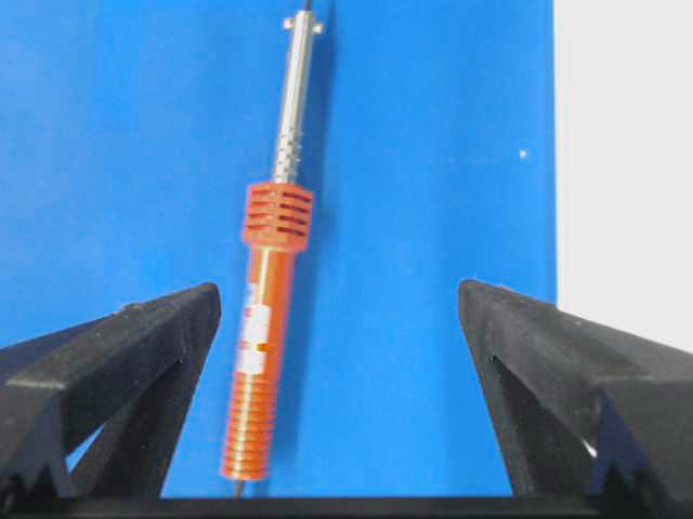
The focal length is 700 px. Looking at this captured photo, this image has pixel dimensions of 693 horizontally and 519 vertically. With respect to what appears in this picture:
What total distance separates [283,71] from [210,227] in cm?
6.9

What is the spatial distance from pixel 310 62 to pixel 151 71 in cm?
6.4

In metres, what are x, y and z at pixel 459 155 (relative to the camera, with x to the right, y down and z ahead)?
(0.047, -0.046, 0.282)

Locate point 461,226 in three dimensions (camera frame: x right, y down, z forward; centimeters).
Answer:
(4.7, -1.7, 27.8)

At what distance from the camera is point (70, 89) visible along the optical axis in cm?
27.6

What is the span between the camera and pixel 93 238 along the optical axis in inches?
10.63

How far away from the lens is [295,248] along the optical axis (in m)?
0.256

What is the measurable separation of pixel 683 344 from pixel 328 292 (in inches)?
5.56

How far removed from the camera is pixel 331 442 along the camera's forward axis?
0.265 meters

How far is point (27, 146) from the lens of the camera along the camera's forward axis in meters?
0.272

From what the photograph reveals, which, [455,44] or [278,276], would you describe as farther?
[455,44]

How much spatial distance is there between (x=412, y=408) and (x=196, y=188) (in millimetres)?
119

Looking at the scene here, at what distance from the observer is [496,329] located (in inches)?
5.15

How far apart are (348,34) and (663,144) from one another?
5.36 inches

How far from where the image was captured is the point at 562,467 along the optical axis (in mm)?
120

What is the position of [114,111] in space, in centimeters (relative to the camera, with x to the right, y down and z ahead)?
(-8.9, -6.2, 27.6)

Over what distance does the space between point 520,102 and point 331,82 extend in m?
0.077

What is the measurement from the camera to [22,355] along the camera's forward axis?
0.318 feet

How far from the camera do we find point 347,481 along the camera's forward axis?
264 millimetres
